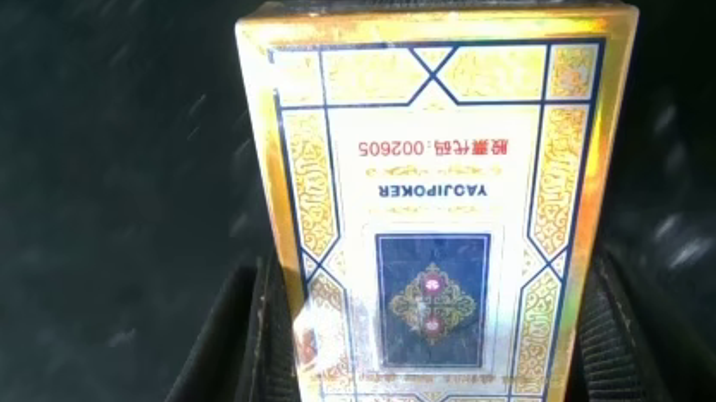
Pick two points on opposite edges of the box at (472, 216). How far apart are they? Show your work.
True size ≈ 6.1 cm
Edges: (270, 216), (598, 216)
Size in the image = 598 - 270 = 328 px
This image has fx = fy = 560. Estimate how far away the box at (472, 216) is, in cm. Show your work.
Depth = focal length · true size / size in the image = 560 · 6.1 / 328 = 10.4 cm
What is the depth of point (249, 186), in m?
0.126
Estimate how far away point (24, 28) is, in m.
0.111
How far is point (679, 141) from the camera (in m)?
0.112
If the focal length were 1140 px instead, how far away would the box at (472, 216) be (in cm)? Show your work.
Depth = focal length · true size / size in the image = 1140 · 6.1 / 328 = 21.2 cm
